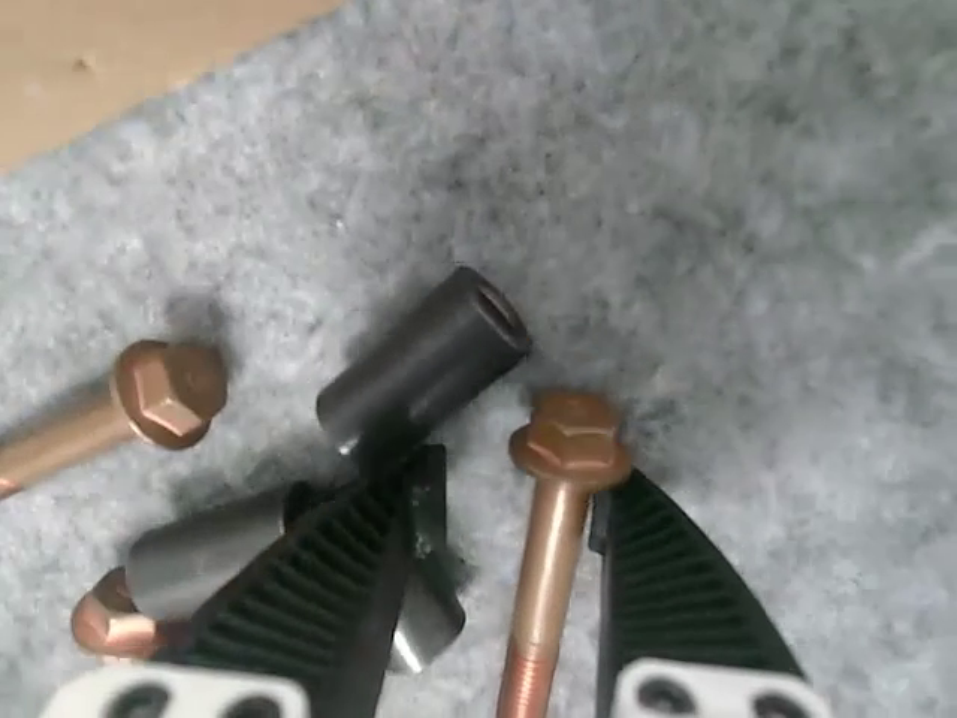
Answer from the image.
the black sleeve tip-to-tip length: 0.037 m
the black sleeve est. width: 0.018 m
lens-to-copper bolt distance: 0.116 m
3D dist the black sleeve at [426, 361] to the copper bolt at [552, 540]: 0.038 m
